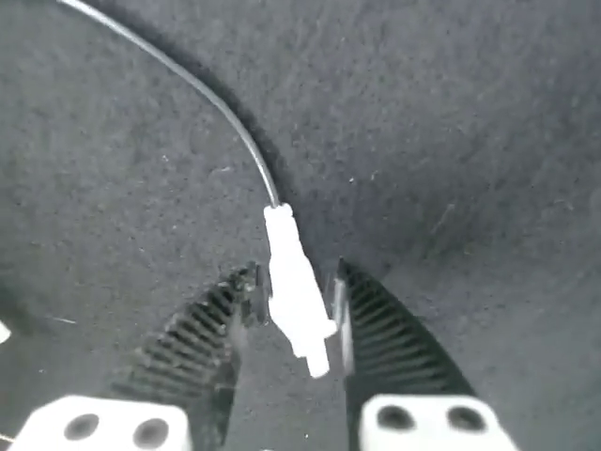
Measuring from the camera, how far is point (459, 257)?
0.137m

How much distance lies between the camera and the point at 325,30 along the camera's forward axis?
0.105m

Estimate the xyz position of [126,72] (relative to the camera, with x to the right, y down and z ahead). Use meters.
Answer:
(-0.044, -0.038, 0.112)

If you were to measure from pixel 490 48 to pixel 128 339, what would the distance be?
0.152 m

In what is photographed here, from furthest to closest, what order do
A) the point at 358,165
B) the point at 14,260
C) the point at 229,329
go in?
the point at 14,260
the point at 358,165
the point at 229,329

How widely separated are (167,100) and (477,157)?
8.7 cm

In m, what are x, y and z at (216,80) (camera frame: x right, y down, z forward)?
(-0.021, -0.036, 0.112)

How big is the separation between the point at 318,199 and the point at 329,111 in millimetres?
27

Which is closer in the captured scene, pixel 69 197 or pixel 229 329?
pixel 229 329

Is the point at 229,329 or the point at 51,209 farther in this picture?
the point at 51,209

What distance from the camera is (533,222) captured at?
0.424 ft

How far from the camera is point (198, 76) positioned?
0.366 feet

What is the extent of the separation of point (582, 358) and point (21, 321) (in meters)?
0.208

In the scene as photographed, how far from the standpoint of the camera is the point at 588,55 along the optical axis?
0.105m

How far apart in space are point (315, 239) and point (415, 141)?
4.2cm

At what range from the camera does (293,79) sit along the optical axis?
0.111 meters

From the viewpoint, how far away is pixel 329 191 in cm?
12.7

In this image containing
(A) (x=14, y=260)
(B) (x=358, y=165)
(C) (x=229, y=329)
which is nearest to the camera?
(C) (x=229, y=329)

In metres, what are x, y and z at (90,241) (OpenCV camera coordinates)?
(-0.067, 0.008, 0.140)

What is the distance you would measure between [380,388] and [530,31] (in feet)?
0.295

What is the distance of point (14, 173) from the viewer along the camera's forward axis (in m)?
0.128

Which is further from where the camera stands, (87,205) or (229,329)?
(87,205)

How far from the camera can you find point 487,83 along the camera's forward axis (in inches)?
4.31
